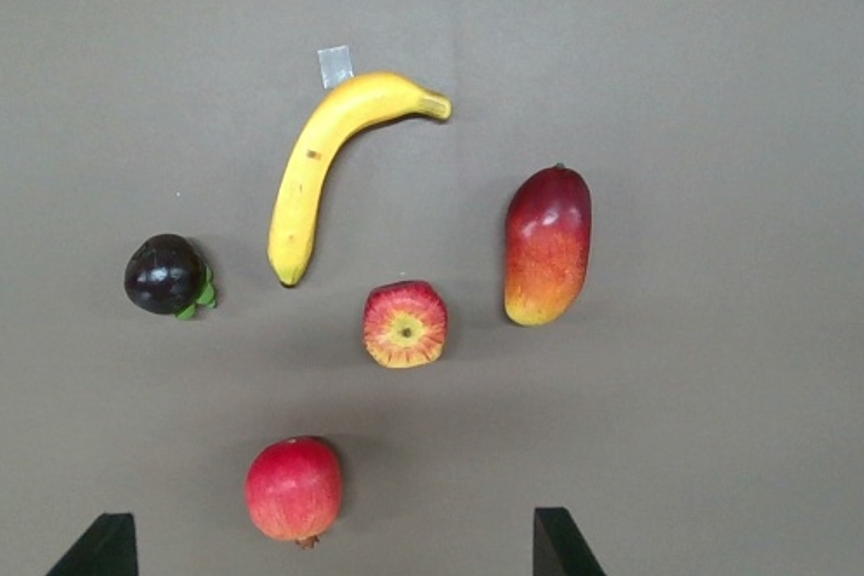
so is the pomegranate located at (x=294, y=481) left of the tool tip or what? yes
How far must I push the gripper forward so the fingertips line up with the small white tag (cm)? 38.0
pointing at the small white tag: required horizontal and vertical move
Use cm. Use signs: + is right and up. (-2.7, +19.1)
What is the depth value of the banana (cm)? 49.6
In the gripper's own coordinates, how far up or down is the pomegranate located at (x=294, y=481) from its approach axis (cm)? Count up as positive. -12.9
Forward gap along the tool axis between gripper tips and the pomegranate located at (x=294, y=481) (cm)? 33.9
